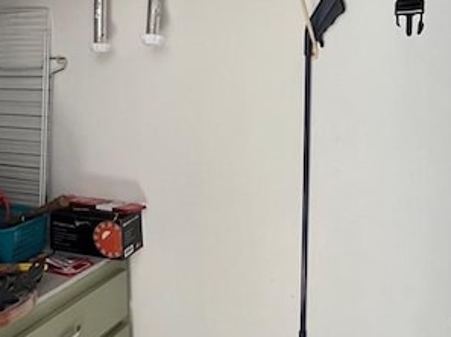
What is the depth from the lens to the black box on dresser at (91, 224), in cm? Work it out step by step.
Opposite edges: (49, 224), (143, 233)
Real span across the line of sight ≈ 25.1 cm
Span in pixels = √((143 - 49)² + (233 - 224)²) = 94 px
Focal length ≈ 560 px
Distance from the camera = focal length · real span / span in pixels = 560 · 25.1 / 94 = 149.5 cm
